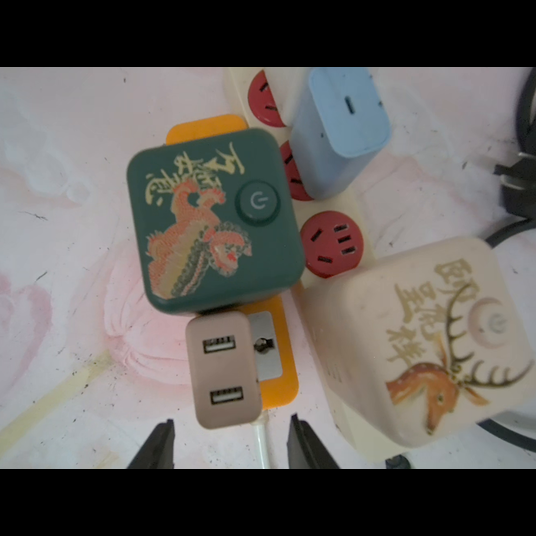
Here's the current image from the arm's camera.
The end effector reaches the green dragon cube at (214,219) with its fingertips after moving six millimetres left, sixty-five millimetres up and twenty-six millimetres forward.
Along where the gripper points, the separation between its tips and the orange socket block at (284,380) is forty-five millimetres.
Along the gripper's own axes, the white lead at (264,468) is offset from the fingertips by twenty millimetres right, eighty-five millimetres down and forty-one millimetres forward.
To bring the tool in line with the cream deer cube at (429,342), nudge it right.
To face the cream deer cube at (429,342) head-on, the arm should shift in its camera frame up.
